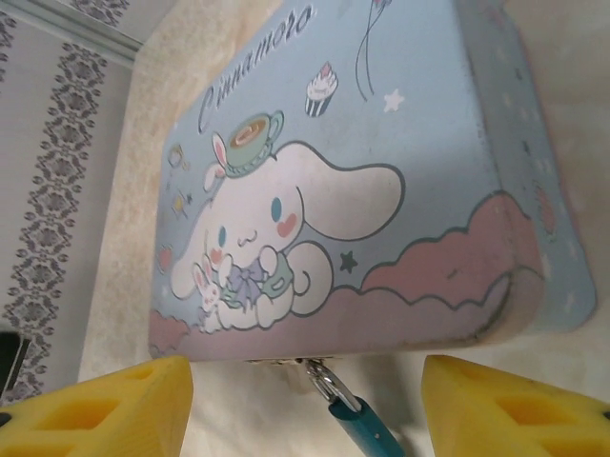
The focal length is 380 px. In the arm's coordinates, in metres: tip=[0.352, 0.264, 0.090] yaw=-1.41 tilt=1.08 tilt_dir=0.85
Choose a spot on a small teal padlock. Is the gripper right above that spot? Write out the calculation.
Small teal padlock: pixel (350, 409)
Going straight down, the gripper lands at: (322, 373)
Gap right in the picture ≈ -0.032 m, after correcting for the viewing angle (in raw pixels, the point is right of the landing spot)
Gap up in the picture ≈ -0.017 m
Picture right, in the arm's axes = (cos(yaw), sin(yaw)) = (cos(-1.41), sin(-1.41)) = (0.160, -0.987)
Picture up, in the arm's axes = (-sin(yaw), cos(yaw)) = (0.987, 0.160)
Move = gap right × picture right + gap up × picture up = -0.032 × (0.160, -0.987) + (-0.017) × (0.987, 0.160) = (-0.022, 0.029) m
New position = tip + move = (0.352, 0.264) + (-0.022, 0.029) = (0.330, 0.293) m
Distance to move = √((-0.022)² + 0.029²) = 0.036 m
Lined up (within 0.02 m)? 0.036 ≥ 0.02, so no
